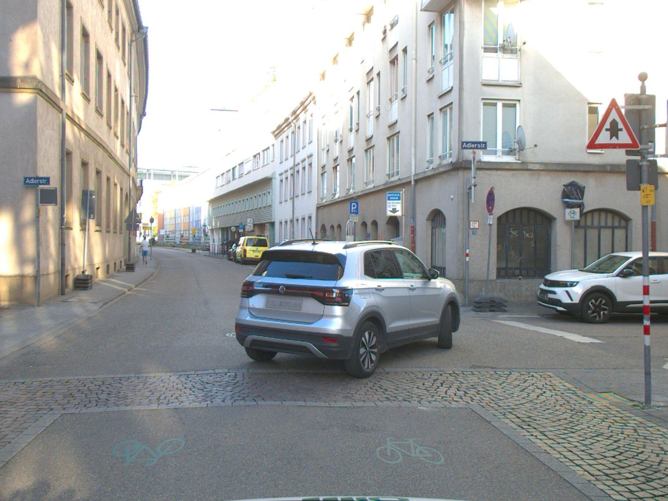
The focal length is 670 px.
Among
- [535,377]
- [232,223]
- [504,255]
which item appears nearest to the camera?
[535,377]

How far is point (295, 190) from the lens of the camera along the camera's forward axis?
46347mm

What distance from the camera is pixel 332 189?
115 feet

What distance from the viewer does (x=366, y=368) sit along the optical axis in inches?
312

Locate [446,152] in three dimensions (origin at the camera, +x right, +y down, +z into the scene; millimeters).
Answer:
(3256, -2706, 19549)

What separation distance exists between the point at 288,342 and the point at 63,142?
13611 millimetres

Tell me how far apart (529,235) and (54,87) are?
1346 centimetres

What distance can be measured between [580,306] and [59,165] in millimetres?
13981

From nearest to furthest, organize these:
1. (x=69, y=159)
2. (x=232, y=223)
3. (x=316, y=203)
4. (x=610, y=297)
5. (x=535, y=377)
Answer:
(x=535, y=377) < (x=610, y=297) < (x=69, y=159) < (x=316, y=203) < (x=232, y=223)

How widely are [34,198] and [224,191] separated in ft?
205

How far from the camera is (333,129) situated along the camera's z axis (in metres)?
34.8

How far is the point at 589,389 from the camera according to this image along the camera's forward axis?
7.98 meters

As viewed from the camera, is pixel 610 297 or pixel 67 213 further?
pixel 67 213

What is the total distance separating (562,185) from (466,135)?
2.99 meters

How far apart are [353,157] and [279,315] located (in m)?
23.3

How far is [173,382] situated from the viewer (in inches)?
300

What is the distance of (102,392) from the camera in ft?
23.9

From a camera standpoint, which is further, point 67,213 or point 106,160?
point 106,160

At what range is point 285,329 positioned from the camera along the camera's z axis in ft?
25.8

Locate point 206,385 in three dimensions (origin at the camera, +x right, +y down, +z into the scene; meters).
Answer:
(-1.44, 1.44, 7.58)

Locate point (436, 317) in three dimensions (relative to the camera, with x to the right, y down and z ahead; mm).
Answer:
(1467, 909, 9675)

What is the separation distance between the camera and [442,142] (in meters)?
19.6

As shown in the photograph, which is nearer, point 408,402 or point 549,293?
point 408,402
